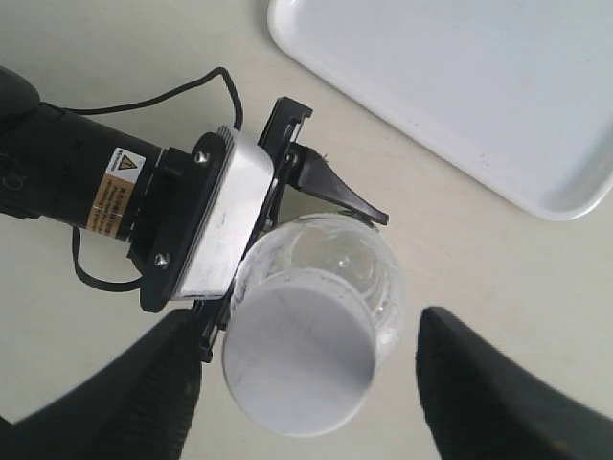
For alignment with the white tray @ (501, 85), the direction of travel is right.
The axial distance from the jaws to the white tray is 0.235 m.
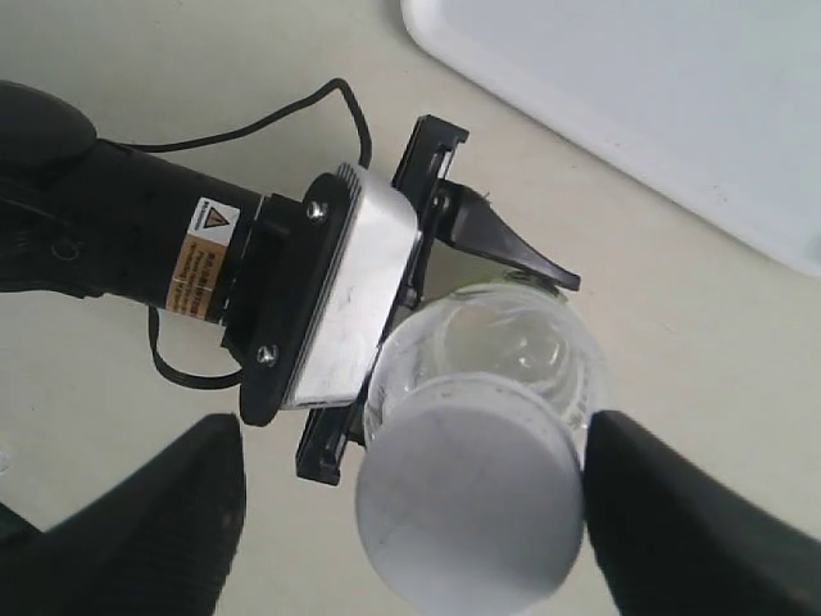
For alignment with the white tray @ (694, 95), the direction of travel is right.
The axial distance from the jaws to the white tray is 0.218 m.
